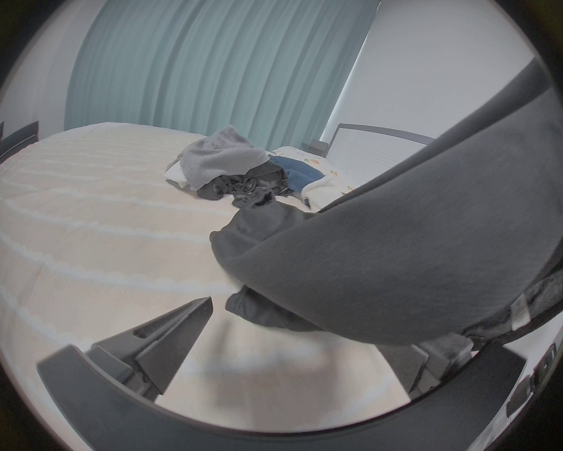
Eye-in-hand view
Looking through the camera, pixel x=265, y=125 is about 1.293 meters away.
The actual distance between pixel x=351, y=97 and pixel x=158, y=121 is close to 1.804 meters.
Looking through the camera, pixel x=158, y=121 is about 1.032 meters away.
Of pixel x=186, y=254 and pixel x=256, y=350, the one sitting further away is pixel x=186, y=254.
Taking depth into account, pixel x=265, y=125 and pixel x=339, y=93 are 0.853 meters apart.
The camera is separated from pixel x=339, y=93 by 1.184 meters.
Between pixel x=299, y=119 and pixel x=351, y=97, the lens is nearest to pixel x=351, y=97.
